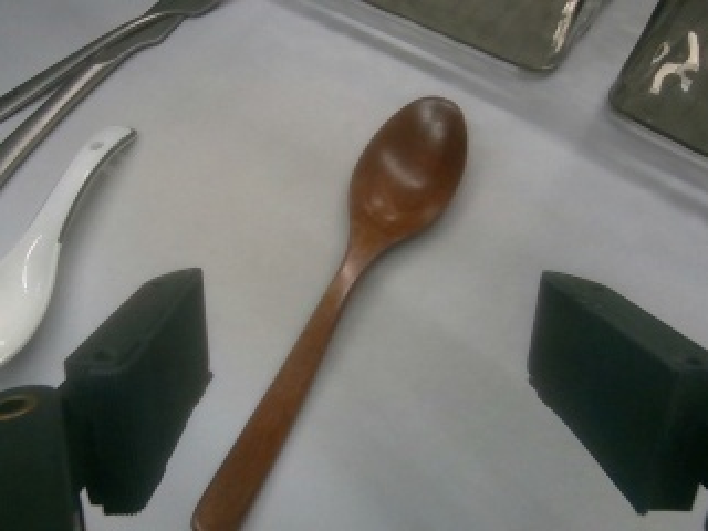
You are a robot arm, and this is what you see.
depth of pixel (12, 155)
About 22.3 centimeters
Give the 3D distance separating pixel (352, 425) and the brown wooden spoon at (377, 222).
About 7.5 centimeters
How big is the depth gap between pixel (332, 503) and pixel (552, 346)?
About 6.1 centimeters
